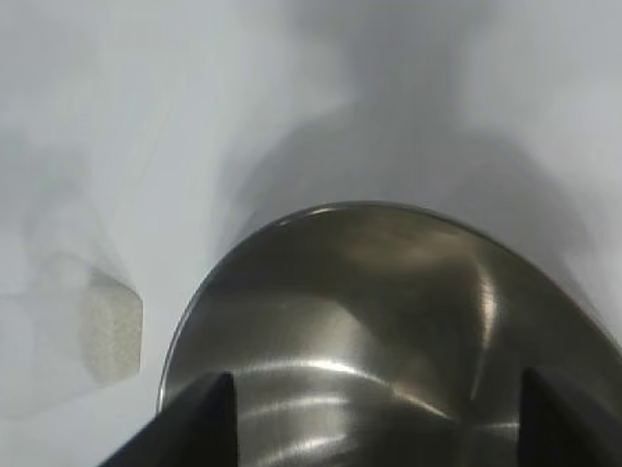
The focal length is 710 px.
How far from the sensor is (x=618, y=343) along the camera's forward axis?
26.7 cm

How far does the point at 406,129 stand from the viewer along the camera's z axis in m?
0.314

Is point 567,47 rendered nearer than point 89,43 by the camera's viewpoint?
Yes

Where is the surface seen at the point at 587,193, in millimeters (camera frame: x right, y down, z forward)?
(109, -16, 275)

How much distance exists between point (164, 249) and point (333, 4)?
150 mm

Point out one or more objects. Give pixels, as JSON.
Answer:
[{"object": "bowl", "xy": [401, 382]}]

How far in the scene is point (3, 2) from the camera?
450 mm

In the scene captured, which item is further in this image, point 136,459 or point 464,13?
point 464,13

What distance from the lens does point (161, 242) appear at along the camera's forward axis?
0.379 m

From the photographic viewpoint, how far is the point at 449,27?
0.306 metres

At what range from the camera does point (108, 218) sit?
0.398 m

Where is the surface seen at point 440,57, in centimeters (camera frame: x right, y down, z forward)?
(5.6, -7.6, 30.7)

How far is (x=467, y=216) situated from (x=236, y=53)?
146mm

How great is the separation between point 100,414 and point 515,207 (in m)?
0.247

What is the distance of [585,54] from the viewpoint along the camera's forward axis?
0.909ft

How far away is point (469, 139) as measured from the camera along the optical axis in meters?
0.299

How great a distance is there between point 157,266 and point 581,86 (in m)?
0.226

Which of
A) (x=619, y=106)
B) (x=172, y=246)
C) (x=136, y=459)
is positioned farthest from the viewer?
(x=172, y=246)
